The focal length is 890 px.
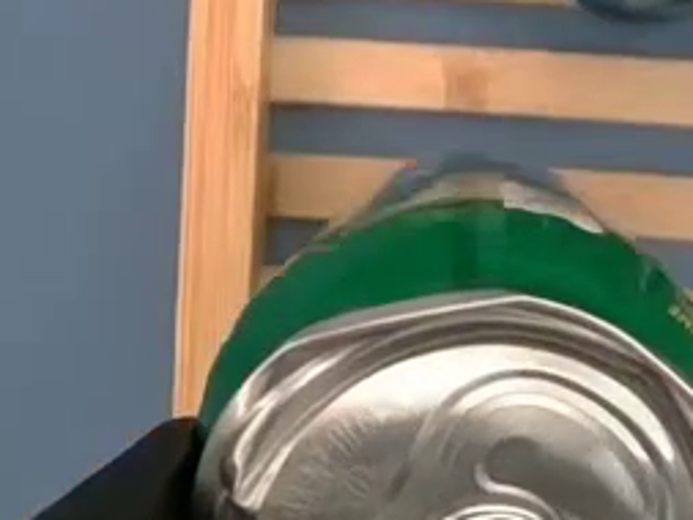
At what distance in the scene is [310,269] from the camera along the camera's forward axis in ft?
0.32

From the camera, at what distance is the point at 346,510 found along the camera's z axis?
0.288 ft

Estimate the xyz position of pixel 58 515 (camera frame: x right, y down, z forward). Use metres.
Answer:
(-0.025, 0.023, 0.079)

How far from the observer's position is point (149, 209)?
22.0cm

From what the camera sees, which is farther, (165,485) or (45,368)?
(45,368)

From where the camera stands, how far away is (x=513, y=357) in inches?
3.33

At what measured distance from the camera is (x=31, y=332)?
221 mm

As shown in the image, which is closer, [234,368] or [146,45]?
[234,368]

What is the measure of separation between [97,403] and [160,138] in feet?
0.22

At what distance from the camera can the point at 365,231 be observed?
102 mm

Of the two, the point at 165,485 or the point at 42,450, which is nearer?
the point at 165,485

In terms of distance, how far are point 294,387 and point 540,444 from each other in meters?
0.03

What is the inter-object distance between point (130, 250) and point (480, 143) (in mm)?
89

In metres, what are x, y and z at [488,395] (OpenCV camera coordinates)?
(0.014, 0.013, 0.085)

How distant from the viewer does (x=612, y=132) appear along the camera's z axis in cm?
21.2

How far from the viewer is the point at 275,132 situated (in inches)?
8.49

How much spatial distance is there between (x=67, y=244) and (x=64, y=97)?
0.04 metres

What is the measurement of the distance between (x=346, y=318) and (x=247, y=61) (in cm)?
12.4

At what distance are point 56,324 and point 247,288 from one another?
54 mm

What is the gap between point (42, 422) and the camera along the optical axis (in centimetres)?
22.1

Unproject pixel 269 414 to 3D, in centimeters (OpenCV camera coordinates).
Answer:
(-0.7, 1.5, 8.8)
